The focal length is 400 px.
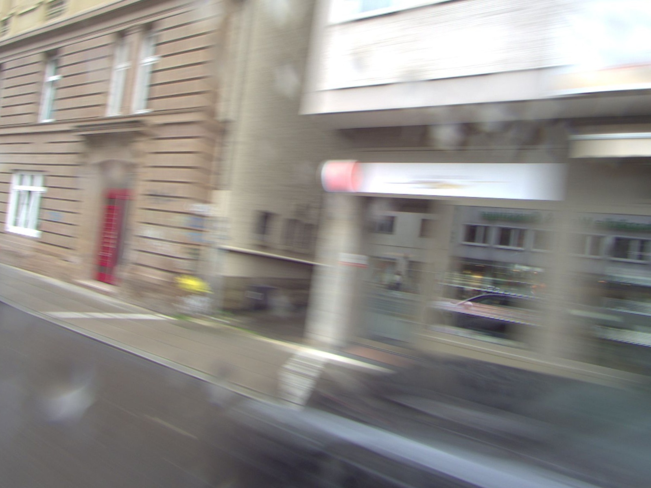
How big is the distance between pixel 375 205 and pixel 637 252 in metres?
7.45

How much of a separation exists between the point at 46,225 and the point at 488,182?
35.2 feet

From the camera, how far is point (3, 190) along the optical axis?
1172 centimetres

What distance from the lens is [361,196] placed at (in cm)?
650

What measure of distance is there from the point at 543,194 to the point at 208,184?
233 inches

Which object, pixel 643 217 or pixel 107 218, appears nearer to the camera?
pixel 643 217

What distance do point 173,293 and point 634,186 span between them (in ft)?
23.8

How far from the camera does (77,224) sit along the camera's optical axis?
948 centimetres

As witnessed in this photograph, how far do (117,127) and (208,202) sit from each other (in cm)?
261

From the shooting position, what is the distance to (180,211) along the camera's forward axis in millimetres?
7858

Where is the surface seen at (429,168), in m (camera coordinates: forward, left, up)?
(6.06, -1.52, 1.07)

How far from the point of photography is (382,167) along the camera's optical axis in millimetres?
6388

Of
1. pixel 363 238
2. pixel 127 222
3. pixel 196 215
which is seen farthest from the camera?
pixel 127 222

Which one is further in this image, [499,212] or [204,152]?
[204,152]

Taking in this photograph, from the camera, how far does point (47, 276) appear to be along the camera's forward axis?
9.85 meters

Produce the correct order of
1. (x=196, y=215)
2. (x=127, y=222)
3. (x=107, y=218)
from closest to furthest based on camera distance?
1. (x=196, y=215)
2. (x=127, y=222)
3. (x=107, y=218)

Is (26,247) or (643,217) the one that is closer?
(643,217)

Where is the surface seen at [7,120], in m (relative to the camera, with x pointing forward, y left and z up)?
(11.93, 9.74, 3.66)

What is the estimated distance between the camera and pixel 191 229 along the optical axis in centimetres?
790

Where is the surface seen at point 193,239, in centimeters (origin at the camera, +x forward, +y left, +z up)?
(796, 266, 9)

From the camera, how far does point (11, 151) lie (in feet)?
38.3

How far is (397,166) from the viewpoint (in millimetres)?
6274

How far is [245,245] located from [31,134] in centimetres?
726
